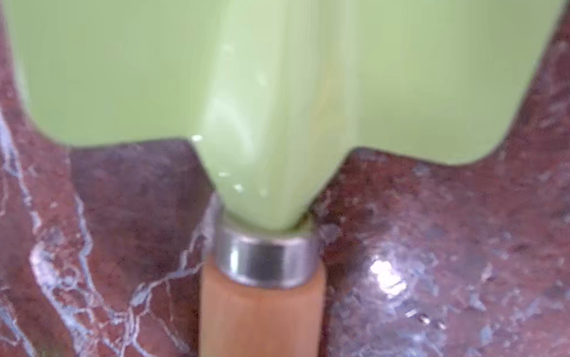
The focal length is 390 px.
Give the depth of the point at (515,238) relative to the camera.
0.078 metres
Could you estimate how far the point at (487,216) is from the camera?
0.076 metres
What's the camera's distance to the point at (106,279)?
0.089 metres
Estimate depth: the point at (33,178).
0.076 metres
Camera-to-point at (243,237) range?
0.062 metres
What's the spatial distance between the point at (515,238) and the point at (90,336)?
0.100 metres
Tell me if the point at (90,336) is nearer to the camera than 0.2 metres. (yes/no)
yes
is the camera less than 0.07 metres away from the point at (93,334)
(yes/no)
no
